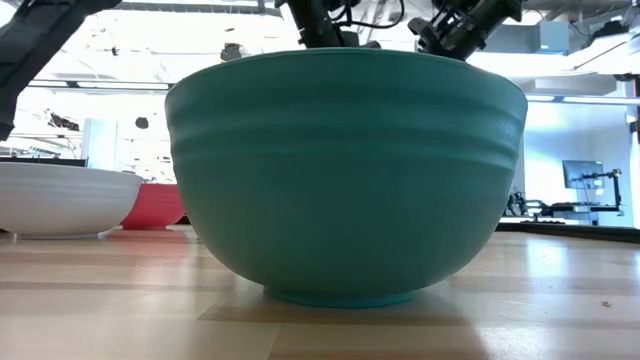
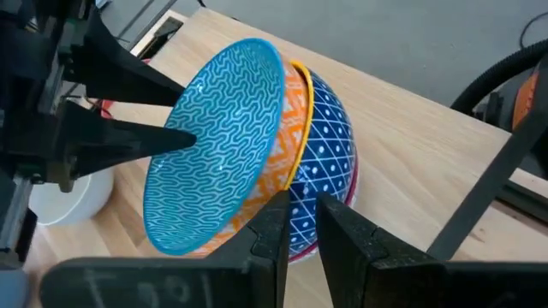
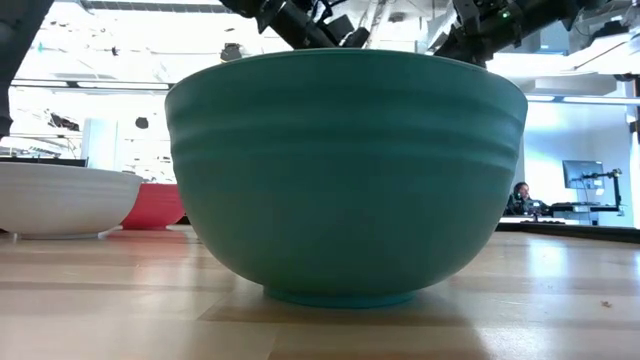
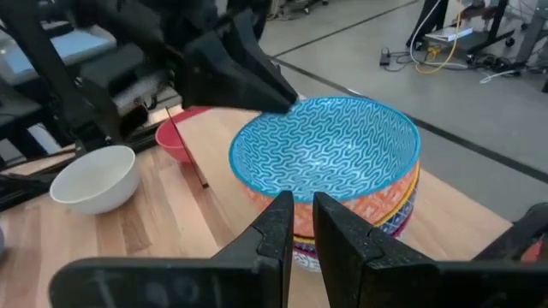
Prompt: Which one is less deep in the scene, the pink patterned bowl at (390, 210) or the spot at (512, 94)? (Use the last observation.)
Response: Closer: the pink patterned bowl at (390, 210)

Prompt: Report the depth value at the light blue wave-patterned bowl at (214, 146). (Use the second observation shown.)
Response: The light blue wave-patterned bowl at (214, 146) sits about 7.8 inches away.

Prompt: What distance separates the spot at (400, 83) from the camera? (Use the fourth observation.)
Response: The camera is 99.4 inches from the spot at (400, 83).

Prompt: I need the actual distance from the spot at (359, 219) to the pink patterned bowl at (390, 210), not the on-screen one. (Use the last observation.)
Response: The distance is about 3.4 inches.

